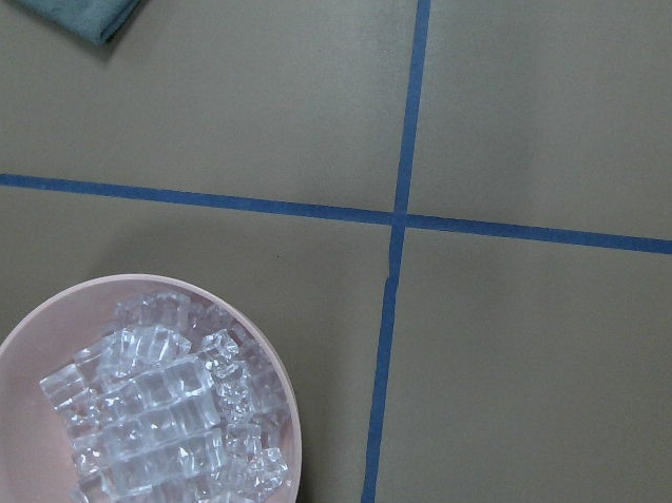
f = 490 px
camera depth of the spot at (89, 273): 0.394 meters.
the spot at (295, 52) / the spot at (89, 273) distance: 0.243 meters.
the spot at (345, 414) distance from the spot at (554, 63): 0.308 meters.
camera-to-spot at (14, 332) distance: 0.293 meters.
